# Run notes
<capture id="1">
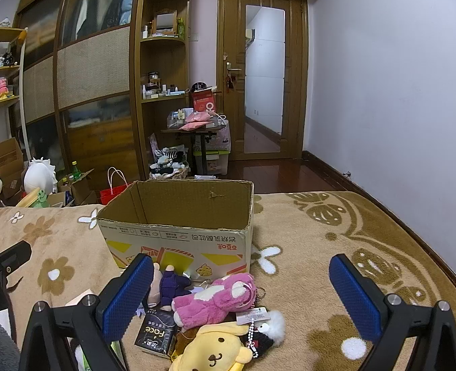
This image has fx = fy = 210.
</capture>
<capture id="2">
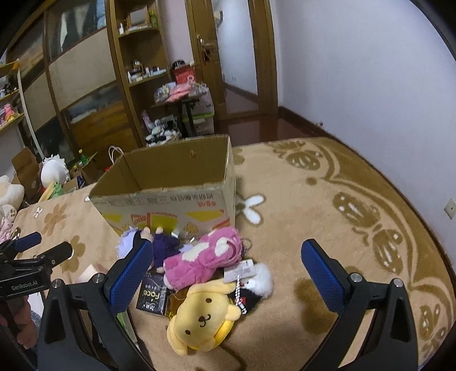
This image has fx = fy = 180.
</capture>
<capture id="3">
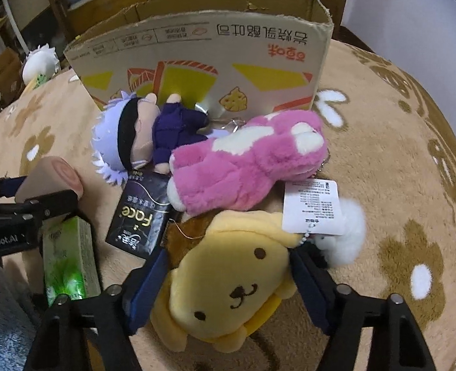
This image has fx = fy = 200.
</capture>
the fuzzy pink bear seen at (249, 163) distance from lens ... 0.11 m.
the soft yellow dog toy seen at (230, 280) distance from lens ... 0.09 m.
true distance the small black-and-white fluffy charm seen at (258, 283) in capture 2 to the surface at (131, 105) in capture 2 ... 1.39 m.
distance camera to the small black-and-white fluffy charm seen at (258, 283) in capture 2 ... 0.18 m.
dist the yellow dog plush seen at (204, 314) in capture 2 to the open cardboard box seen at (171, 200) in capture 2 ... 0.15 m.
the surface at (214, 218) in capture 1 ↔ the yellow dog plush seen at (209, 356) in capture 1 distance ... 0.28 m.
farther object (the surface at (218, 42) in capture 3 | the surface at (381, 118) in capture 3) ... The surface at (381, 118) in capture 3.
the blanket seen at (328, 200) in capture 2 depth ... 0.29 m.
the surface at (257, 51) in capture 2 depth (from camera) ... 1.50 m.
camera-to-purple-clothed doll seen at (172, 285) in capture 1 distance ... 0.26 m.
